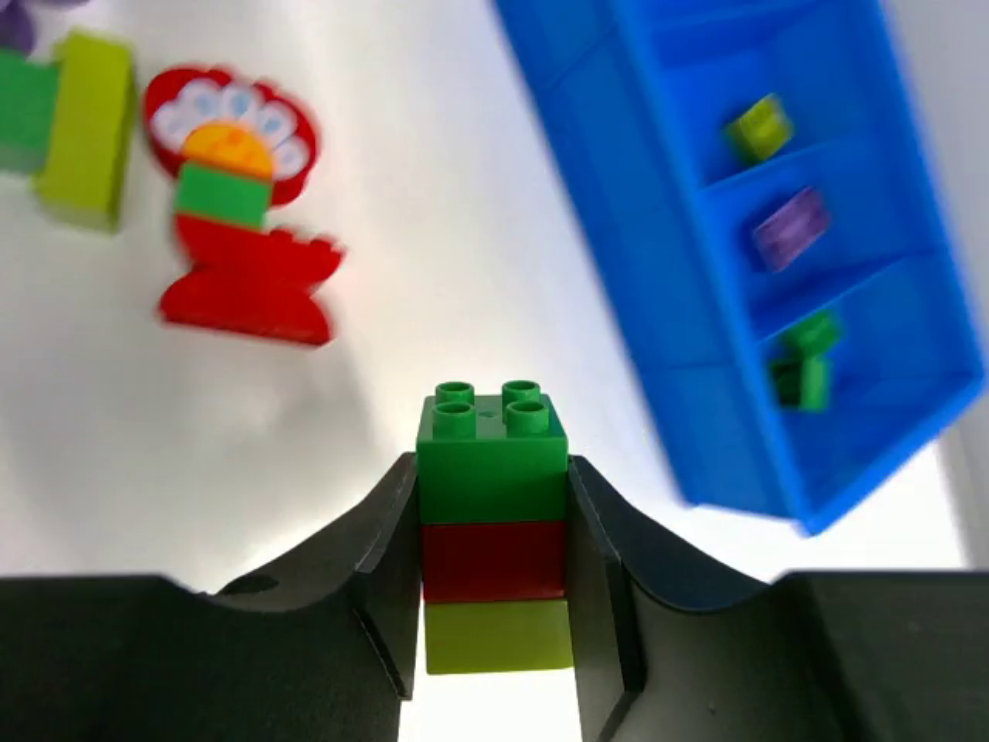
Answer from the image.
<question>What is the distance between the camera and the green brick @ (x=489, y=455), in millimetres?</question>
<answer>126 millimetres</answer>
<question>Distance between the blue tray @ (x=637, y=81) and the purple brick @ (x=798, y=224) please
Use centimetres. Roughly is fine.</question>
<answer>18 centimetres</answer>
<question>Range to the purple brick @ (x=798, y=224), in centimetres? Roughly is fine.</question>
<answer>38 centimetres</answer>
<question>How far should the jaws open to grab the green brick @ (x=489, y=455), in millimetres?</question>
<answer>31 millimetres</answer>
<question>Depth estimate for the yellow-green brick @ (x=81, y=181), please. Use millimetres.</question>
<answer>207 millimetres</answer>
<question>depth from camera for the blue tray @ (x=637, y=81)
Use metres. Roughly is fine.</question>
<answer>0.26 metres</answer>
